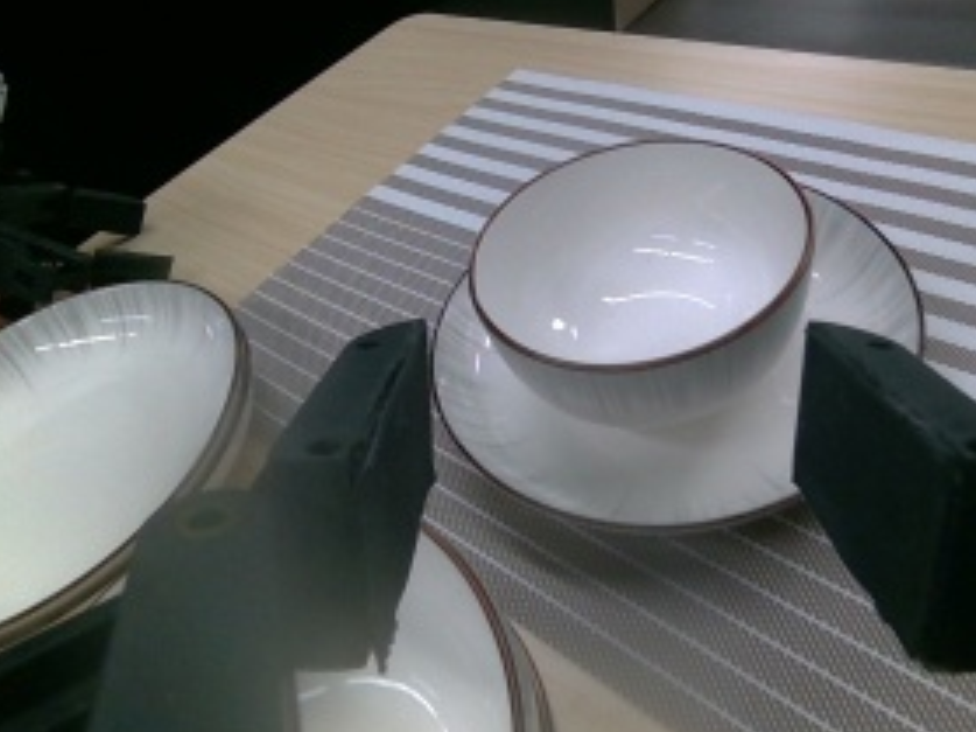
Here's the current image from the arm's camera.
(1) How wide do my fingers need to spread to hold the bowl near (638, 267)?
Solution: 10.9 centimeters
